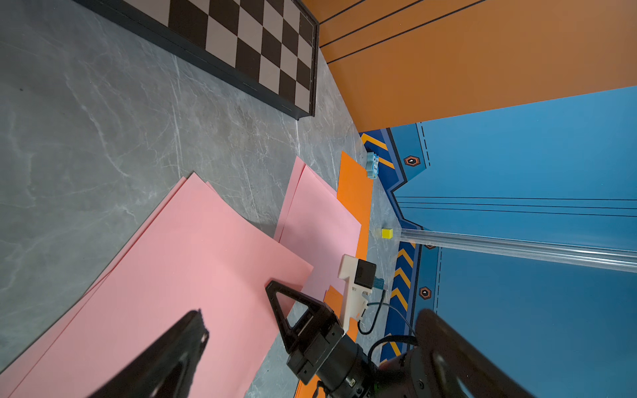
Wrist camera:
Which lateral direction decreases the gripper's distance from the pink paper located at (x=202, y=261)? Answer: Left.
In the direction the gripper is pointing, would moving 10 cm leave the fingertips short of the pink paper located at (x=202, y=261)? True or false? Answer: True.
